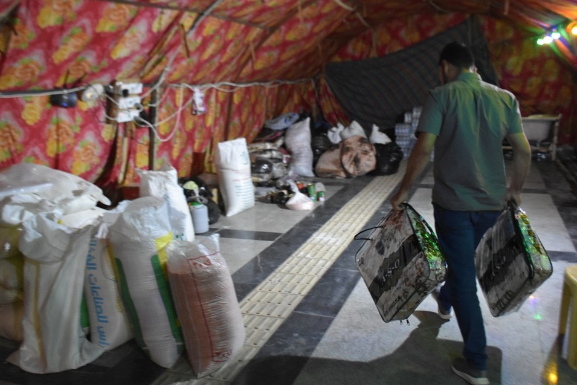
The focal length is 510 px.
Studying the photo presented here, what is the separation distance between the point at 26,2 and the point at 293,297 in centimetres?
232

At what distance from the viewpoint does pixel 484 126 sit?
6.79ft

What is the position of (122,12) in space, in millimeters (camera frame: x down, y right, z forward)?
(-1265, -1168, 3573)

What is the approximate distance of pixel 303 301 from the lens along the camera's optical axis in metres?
2.99

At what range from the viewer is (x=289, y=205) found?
16.8 ft

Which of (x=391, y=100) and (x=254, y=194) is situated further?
(x=391, y=100)

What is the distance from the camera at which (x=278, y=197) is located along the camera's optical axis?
5.36 metres

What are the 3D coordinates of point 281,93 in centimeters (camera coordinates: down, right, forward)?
(-160, -11, 822)

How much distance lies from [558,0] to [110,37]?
349 centimetres

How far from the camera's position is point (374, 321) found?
107 inches

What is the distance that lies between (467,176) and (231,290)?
44.6 inches

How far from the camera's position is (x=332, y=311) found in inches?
112

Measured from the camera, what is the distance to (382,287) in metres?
2.06

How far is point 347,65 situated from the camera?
8984 mm

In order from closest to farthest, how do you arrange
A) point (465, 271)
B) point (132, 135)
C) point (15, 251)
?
point (465, 271), point (15, 251), point (132, 135)

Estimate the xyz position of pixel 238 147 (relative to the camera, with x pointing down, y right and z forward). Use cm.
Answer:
(-44, -49, 496)

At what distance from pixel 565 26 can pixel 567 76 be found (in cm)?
368

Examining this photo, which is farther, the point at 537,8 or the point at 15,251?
the point at 537,8

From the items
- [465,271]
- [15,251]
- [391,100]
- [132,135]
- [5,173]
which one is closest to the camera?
[465,271]

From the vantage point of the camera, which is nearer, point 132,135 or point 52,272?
point 52,272

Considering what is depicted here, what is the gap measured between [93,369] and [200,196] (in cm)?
257

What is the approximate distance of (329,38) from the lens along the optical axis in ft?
27.3

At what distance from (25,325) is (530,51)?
8425 mm
